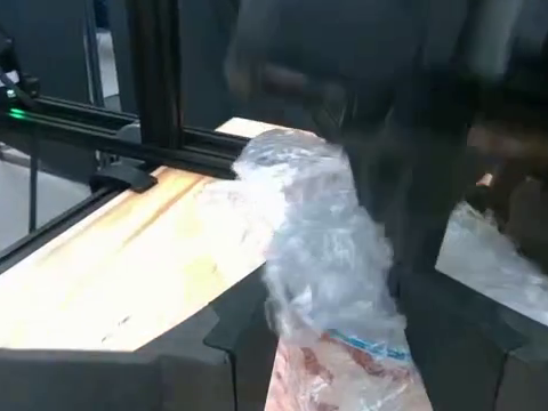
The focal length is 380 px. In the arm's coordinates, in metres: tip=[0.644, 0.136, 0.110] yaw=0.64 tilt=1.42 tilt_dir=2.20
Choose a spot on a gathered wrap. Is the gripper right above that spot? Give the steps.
Gathered wrap: pixel (331, 303)
Spot straight below the gripper: (342, 272)
Error right in the picture ≈ -0.003 m
Error up in the picture ≈ -0.009 m
Picture right, in the arm's axes = (cos(yaw), sin(yaw)) = (cos(0.64), sin(0.64)) = (0.802, 0.597)
Picture up, in the arm's axes = (-sin(yaw), cos(yaw)) = (-0.597, 0.802)
Move = error right · picture right + error up · picture up = -0.003 · (0.802, 0.597) + (-0.009) · (-0.597, 0.802) = (0.003, -0.009) m
Goal = tip + move = (0.644, 0.136) + (0.003, -0.009) = (0.647, 0.127) m
Length of the move = √(0.003² + (-0.009)²) = 0.009 m
Lined up (within 0.02 m)? 0.009 < 0.02, so yes
